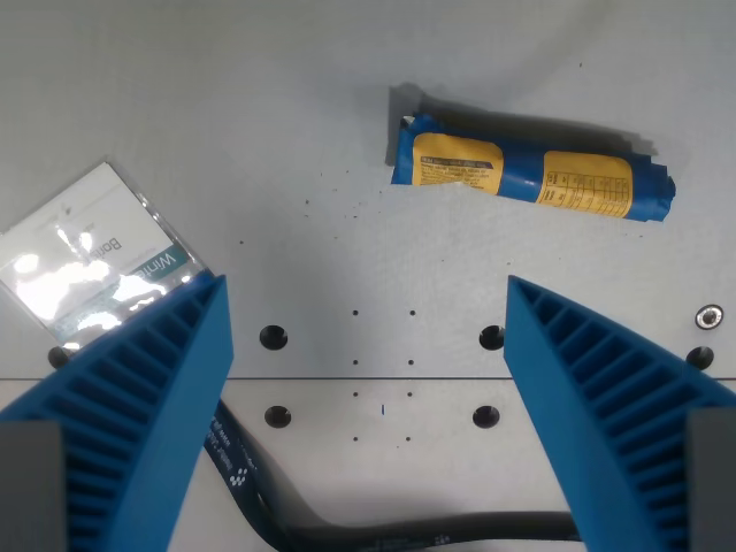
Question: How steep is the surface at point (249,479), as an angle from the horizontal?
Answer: 42 deg

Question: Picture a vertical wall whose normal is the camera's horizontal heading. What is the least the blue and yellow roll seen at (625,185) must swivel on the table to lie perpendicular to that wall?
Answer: 81 deg

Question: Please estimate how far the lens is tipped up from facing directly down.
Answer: 24 deg

